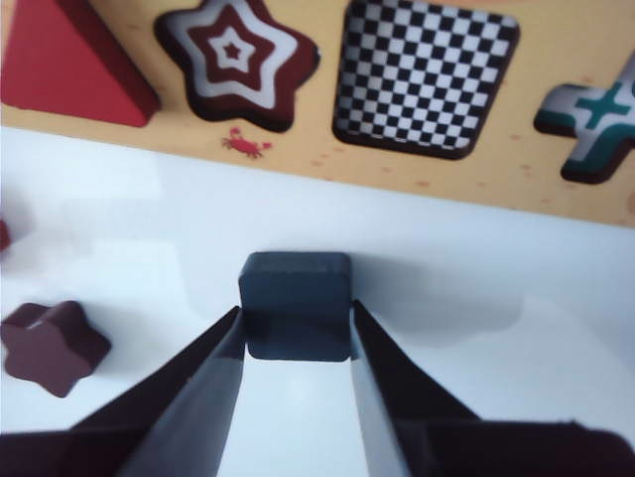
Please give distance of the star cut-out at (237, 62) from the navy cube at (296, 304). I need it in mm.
63 mm
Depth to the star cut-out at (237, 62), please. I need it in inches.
4.1 in
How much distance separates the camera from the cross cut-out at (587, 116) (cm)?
10.4 cm
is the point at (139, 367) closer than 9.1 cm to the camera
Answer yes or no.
No
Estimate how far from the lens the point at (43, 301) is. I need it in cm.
15.8 cm
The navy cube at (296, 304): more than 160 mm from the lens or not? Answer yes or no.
No
